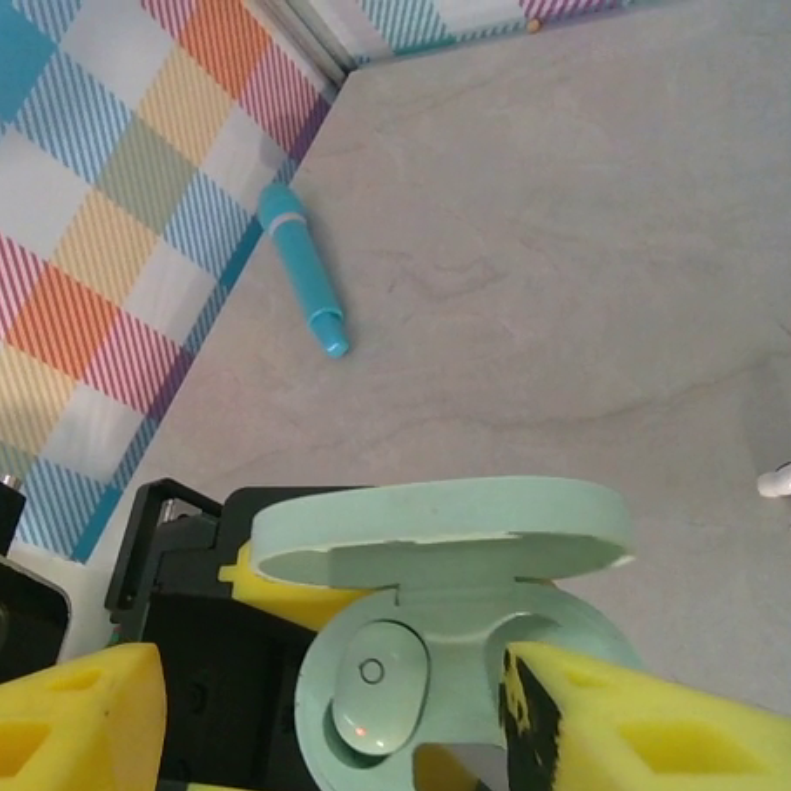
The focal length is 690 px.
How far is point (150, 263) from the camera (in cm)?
73.2
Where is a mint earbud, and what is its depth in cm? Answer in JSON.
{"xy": [361, 718], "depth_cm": 11.3}
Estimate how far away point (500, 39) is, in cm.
62.5
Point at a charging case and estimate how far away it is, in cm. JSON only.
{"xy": [467, 532], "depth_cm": 9.2}
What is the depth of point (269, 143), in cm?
79.4
